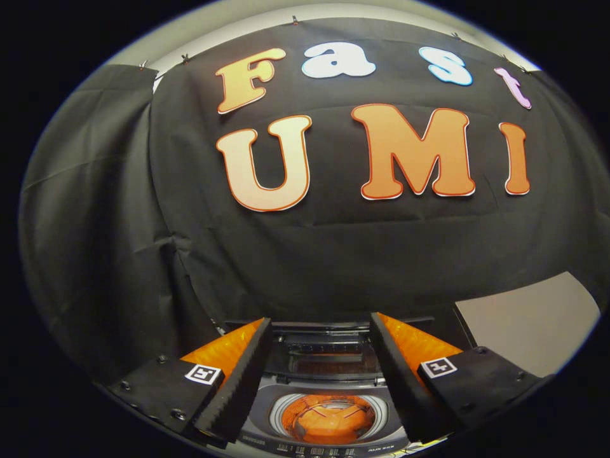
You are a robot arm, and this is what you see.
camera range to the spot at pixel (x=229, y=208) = 68.5 cm.
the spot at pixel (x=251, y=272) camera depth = 75.0 cm.
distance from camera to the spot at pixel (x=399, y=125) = 47.4 cm.
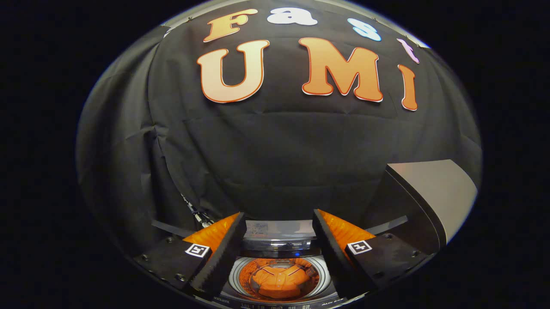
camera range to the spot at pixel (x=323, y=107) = 48.7 cm.
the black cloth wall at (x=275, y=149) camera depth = 58.7 cm.
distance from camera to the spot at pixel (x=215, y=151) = 61.2 cm.
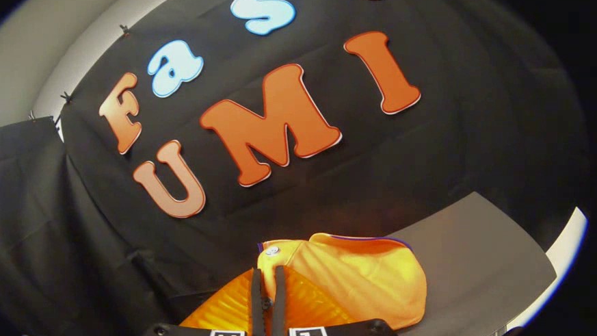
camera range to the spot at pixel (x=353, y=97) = 66.8 cm.
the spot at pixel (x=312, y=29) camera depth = 61.2 cm.
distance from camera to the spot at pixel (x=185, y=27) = 63.9 cm.
